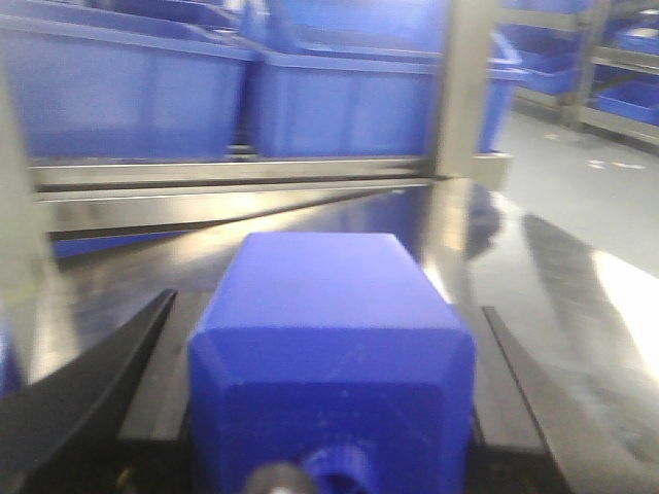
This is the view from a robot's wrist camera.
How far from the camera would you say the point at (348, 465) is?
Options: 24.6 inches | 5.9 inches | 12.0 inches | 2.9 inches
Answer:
2.9 inches
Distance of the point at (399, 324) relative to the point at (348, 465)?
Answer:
0.8 inches
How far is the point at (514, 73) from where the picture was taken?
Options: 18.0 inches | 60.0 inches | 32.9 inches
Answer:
32.9 inches
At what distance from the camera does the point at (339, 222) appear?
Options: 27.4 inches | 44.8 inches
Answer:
27.4 inches
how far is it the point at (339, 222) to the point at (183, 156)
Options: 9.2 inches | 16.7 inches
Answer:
9.2 inches
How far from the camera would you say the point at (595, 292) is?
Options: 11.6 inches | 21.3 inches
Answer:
21.3 inches
